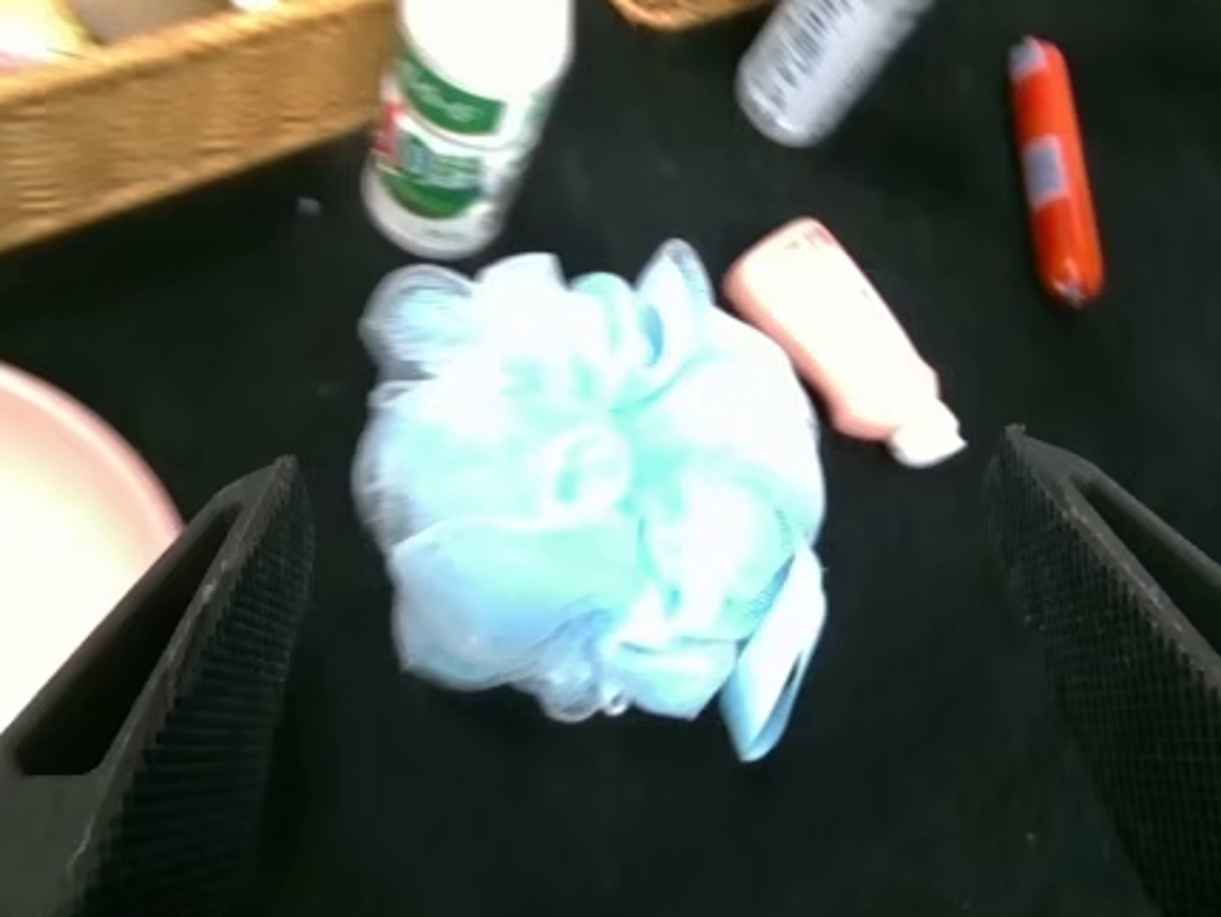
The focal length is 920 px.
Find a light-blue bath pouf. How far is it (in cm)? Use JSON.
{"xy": [592, 484], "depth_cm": 23.0}
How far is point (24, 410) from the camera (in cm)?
21.6
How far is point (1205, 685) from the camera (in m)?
0.08
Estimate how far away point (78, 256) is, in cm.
30.0
